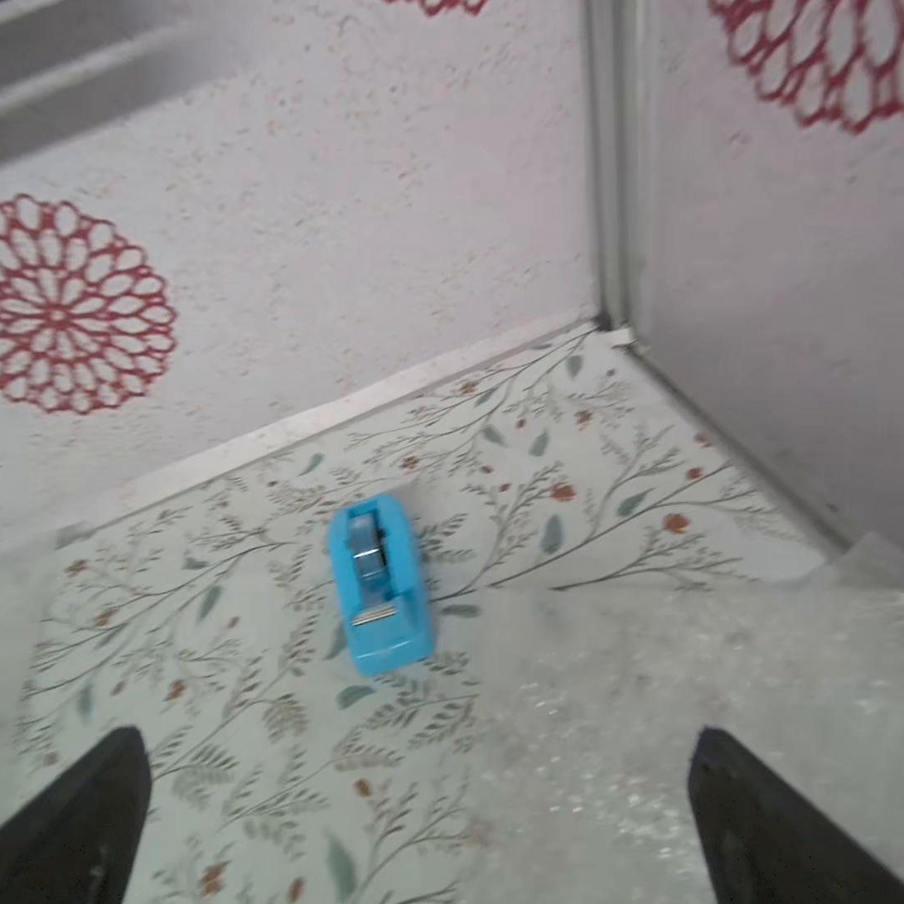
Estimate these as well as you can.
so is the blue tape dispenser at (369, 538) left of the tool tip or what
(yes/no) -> Yes
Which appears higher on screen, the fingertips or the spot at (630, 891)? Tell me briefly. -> In the 2D image, the fingertips appear higher than the spot at (630, 891).
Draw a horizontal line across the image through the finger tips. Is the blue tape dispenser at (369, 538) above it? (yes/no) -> Yes.
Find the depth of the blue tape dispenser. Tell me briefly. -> Roughly 347 mm from the viewpoint.
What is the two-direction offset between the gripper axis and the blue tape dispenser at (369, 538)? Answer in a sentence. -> Move the gripper 34 mm to the left and 114 mm down.
